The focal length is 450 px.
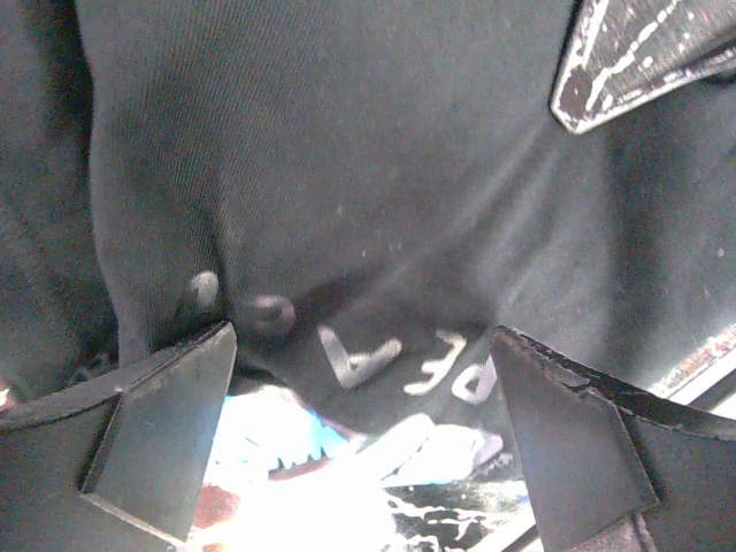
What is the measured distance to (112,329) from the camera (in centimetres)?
15.0

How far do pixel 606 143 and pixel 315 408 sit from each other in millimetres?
144

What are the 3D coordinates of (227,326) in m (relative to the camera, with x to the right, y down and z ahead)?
(-0.045, 0.014, 0.140)

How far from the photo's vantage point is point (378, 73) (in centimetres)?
11.2

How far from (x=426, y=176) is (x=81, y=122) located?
0.310ft

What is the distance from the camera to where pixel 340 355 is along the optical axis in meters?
0.160

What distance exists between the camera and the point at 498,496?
0.927ft

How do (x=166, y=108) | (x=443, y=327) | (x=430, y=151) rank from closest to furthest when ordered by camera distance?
(x=166, y=108)
(x=430, y=151)
(x=443, y=327)

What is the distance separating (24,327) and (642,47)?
0.193 meters

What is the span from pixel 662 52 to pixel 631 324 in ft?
0.367

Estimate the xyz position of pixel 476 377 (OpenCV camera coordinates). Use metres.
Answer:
(0.044, 0.040, 0.182)

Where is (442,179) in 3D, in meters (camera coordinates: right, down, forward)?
(0.022, -0.030, 0.136)

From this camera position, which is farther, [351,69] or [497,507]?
[497,507]

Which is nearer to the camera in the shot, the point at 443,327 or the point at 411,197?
the point at 411,197

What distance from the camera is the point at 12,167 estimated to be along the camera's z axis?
0.116 meters

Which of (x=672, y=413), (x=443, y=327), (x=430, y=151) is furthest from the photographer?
(x=443, y=327)

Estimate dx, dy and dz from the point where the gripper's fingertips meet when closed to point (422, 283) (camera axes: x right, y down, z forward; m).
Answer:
(0.020, -0.018, 0.006)

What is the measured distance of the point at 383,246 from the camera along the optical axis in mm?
143

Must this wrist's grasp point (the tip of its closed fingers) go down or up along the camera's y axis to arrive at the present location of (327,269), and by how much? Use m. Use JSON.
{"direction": "up", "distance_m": 0.023}

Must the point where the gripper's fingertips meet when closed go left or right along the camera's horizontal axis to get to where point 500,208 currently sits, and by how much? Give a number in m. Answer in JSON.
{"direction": "right", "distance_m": 0.045}

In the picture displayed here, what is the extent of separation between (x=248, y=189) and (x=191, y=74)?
0.031 m

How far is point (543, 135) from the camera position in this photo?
14.2 centimetres

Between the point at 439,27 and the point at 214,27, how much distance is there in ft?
0.173

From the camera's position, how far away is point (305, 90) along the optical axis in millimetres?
111

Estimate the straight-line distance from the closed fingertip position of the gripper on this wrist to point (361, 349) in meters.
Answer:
0.013

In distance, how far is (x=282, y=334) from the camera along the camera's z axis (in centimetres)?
15.1

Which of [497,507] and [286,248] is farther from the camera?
[497,507]
